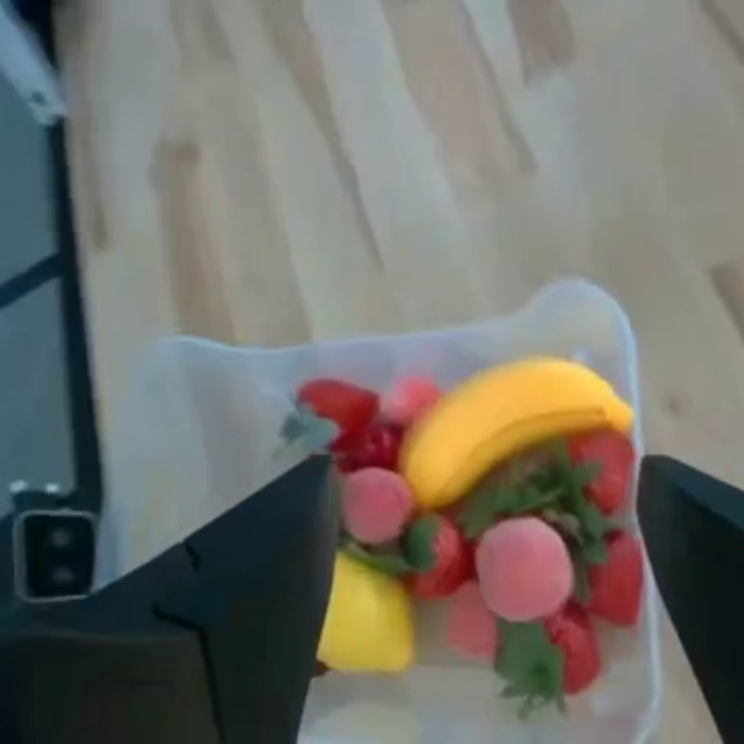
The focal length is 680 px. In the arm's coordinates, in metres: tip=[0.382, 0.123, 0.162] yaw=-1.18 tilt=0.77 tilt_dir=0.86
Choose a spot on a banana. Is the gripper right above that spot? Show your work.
Banana: pixel (507, 414)
Spot straight below the gripper: (651, 543)
Error right in the image ≈ -0.044 m
Error up in the image ≈ 0.046 m
Image right, in the arm's axes = (cos(yaw), sin(yaw)) = (cos(-1.18), sin(-1.18)) = (0.381, -0.925)
Image up, in the arm's axes = (-sin(yaw), cos(yaw)) = (0.925, 0.381)
Move = error right · image right + error up · image up = -0.044 · (0.381, -0.925) + 0.046 · (0.925, 0.381) = (0.026, 0.058) m
Goal = tip + move = (0.382, 0.123) + (0.026, 0.058) = (0.408, 0.181) m
Length of the move = √(0.026² + 0.058²) = 0.064 m
Lined up (within 0.02 m)? 0.064 ≥ 0.02, so no
